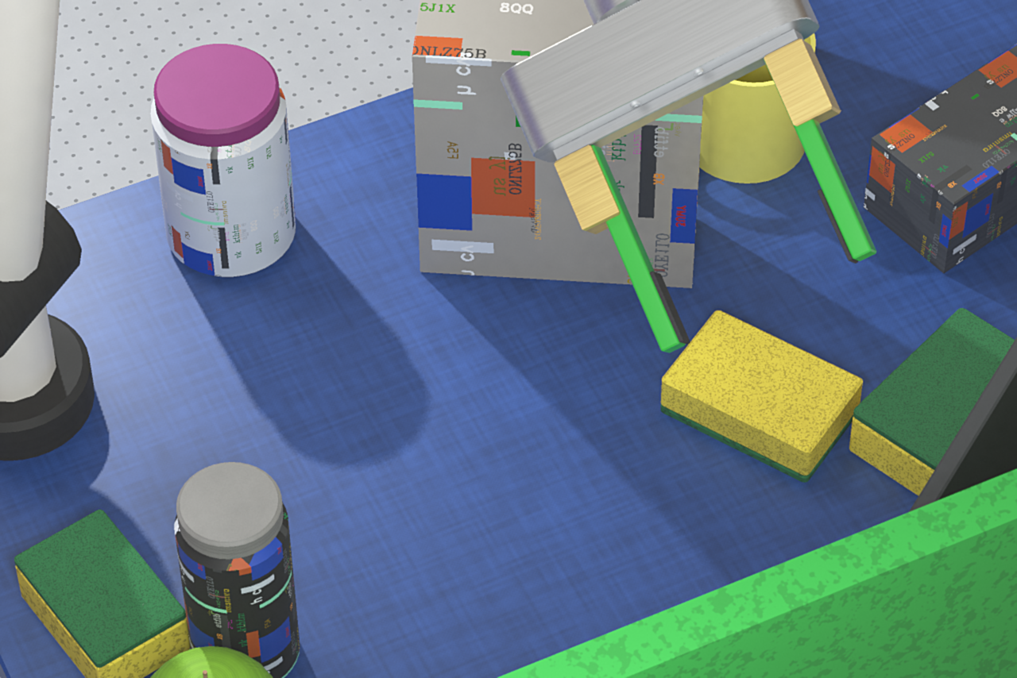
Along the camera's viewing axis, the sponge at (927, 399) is one hundred ninety-five centimetres out.
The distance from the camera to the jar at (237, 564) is one hundred seventy-seven centimetres.
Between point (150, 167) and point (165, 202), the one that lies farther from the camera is point (150, 167).
